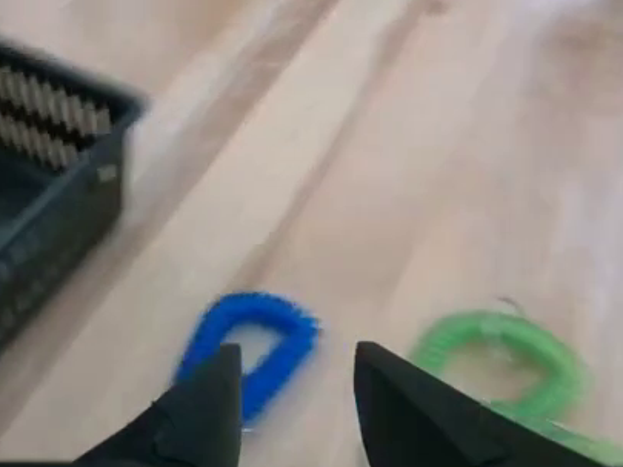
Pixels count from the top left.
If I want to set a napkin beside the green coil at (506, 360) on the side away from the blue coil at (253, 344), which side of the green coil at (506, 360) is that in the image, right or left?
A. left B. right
B
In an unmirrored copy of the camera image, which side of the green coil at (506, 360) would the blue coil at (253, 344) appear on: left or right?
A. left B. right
A
